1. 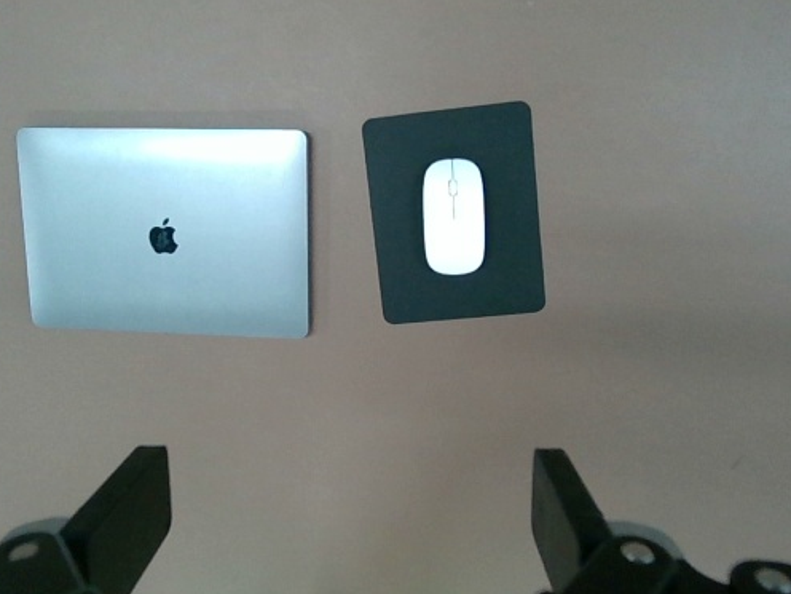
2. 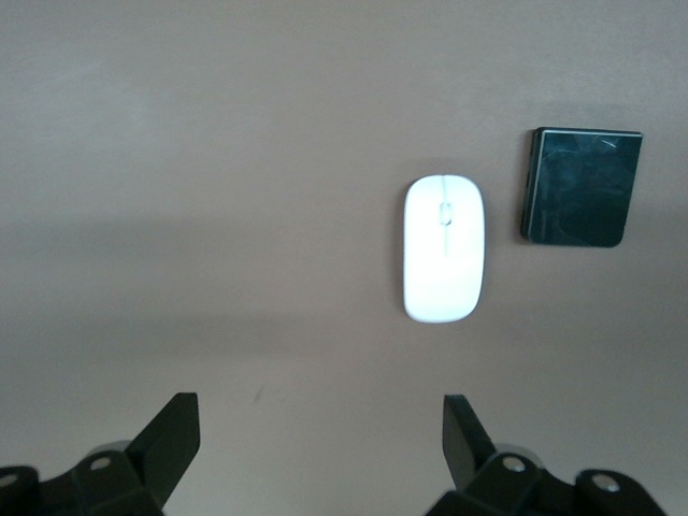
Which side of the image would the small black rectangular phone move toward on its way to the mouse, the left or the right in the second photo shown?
Left
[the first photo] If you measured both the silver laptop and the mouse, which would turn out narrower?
The mouse
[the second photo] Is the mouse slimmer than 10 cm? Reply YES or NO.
YES
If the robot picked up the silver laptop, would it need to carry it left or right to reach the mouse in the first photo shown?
Right
